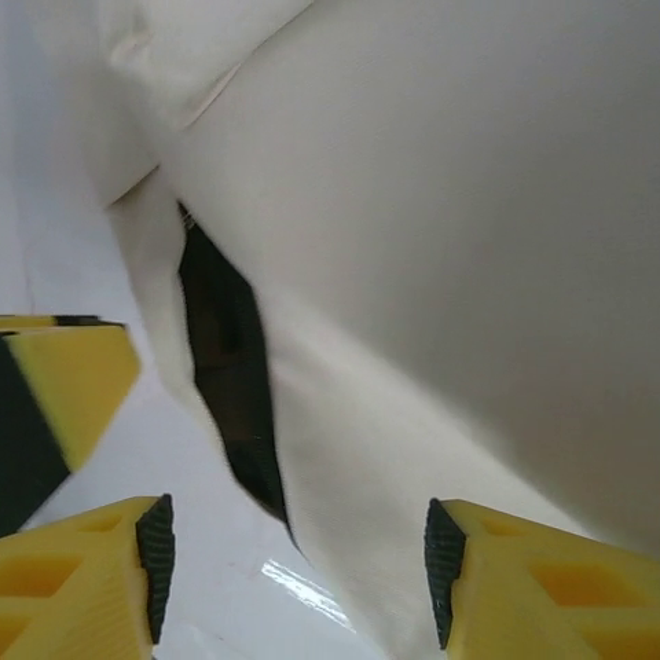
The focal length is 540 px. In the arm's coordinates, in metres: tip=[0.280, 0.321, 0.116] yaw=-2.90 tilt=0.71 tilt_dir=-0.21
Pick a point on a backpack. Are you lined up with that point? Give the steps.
Backpack: pixel (475, 275)
Going straight down, the gripper lands at: (485, 399)
Error right in the picture ≈ -0.005 m
Error up in the picture ≈ 0.037 m
Picture right, in the arm's axes = (cos(yaw), sin(yaw)) = (cos(-2.90), sin(-2.90)) = (-0.971, -0.239)
Picture up, in the arm's axes = (-sin(yaw), cos(yaw)) = (0.239, -0.971)
Move = error right * picture right + error up * picture up = -0.005 * (-0.971, -0.239) + 0.037 * (0.239, -0.971) = (0.014, -0.035) m
Target = tip + move = (0.280, 0.321) + (0.014, -0.035) = (0.294, 0.286) m
Distance to move = sqrt(0.014^2 + (-0.035)^2) = 0.038 m
Lined up (within 0.02 m)? 0.038 >= 0.02, so no
